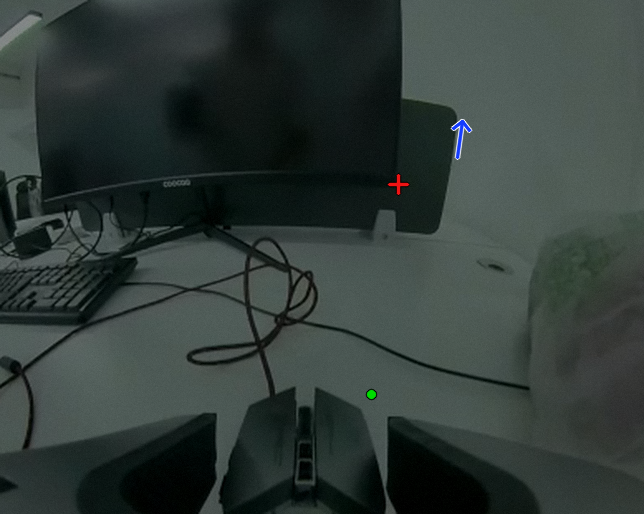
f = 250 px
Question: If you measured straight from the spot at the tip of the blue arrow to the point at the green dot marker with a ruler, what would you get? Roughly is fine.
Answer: 38 in

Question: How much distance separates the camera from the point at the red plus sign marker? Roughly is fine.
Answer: 19 in

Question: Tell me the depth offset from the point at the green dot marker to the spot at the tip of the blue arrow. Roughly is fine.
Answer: 25 in

